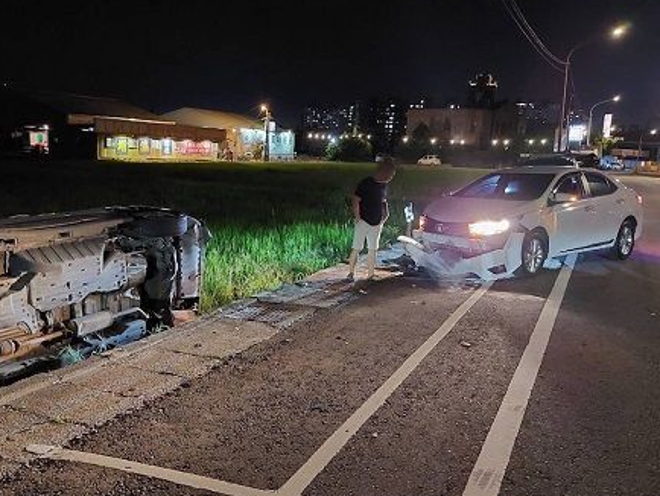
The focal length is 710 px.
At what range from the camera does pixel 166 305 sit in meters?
7.43

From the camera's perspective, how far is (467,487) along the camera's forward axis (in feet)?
13.7

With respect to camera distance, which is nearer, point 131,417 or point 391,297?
point 131,417

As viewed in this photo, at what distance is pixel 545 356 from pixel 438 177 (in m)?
37.2

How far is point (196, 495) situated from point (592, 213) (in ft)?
31.4

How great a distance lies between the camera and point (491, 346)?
7.11 m

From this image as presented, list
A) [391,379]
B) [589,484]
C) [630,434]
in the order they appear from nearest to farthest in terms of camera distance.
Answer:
[589,484] → [630,434] → [391,379]

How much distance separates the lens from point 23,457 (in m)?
4.26

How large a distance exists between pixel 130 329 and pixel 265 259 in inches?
168

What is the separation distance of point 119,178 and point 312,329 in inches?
892

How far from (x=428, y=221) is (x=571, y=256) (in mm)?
3679

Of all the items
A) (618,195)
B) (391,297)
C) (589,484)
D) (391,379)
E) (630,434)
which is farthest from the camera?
(618,195)

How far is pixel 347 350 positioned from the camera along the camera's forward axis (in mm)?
6853

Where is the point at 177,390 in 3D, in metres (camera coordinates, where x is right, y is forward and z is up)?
(-1.21, 5.57, -1.13)

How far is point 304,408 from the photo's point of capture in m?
5.32

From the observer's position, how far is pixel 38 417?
483cm

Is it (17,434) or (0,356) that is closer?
(17,434)

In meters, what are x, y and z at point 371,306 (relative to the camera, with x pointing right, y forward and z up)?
(0.51, 8.75, -0.72)

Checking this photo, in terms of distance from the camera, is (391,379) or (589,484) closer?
(589,484)

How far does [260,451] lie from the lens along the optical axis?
179 inches

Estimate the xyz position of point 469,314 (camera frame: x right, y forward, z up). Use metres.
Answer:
(1.62, 8.43, -0.78)

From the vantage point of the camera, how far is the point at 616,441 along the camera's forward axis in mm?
4908

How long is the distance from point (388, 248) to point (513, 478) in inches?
386
